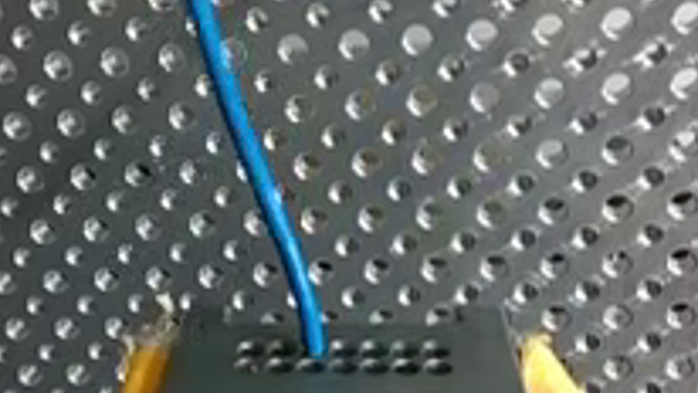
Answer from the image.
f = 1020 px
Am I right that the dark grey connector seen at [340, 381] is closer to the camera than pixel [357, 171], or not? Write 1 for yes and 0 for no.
1
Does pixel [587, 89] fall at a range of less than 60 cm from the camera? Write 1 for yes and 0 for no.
1
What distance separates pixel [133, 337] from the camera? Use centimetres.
37.7 cm
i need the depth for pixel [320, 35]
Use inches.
12.7 in
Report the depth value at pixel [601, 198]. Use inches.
13.1 in
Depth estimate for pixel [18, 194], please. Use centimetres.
36.1 cm
